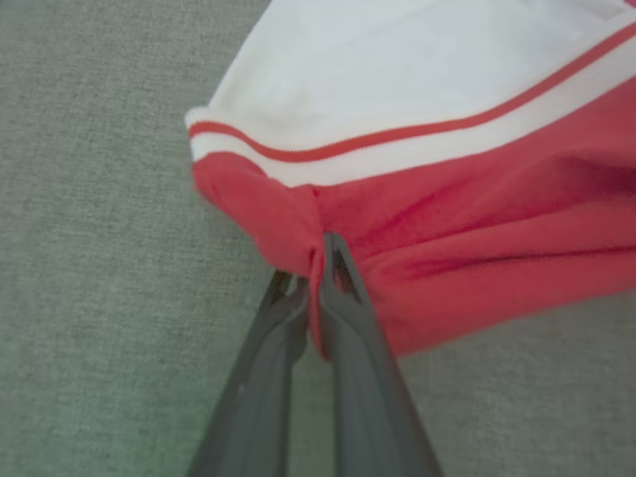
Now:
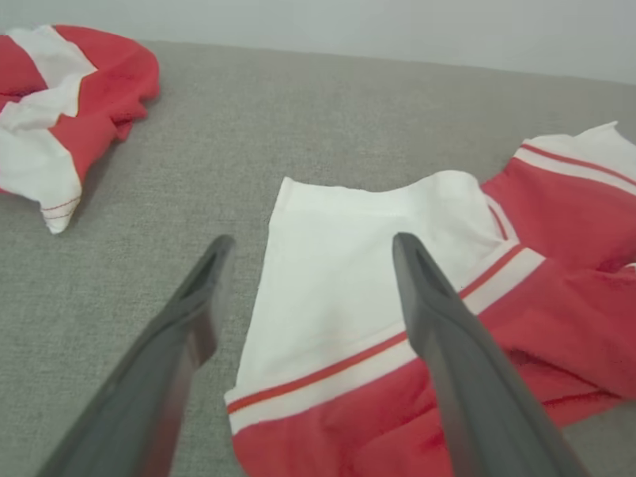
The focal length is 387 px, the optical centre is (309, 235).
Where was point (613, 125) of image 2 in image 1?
out of view
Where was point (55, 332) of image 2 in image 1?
out of view
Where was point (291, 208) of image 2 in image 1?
out of view
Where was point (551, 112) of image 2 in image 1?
out of view
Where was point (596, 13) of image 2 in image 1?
out of view
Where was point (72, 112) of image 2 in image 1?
out of view
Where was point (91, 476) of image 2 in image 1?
on the gripper
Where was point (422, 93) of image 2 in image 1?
out of view
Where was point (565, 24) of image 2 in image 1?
out of view
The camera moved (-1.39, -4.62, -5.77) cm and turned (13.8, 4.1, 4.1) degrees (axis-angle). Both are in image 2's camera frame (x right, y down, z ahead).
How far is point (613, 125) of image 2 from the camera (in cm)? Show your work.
In image 1: out of view, so can't triangulate
Depth by eye ≈ 32.2 cm
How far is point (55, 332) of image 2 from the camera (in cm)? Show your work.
In image 1: out of view, so can't triangulate
Depth by eye ≈ 17.6 cm
